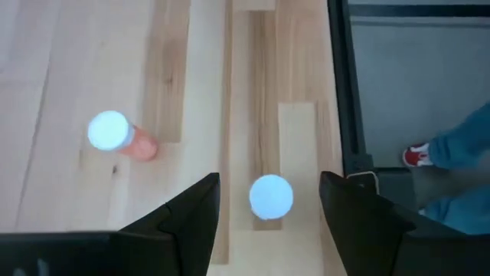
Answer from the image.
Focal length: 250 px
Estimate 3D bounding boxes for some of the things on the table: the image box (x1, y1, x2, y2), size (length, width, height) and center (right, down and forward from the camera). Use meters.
- bottle with white cap: [88, 110, 158, 161]; [0.026, 0.026, 0.062]; [-0.088, 0.003, 0.191] m

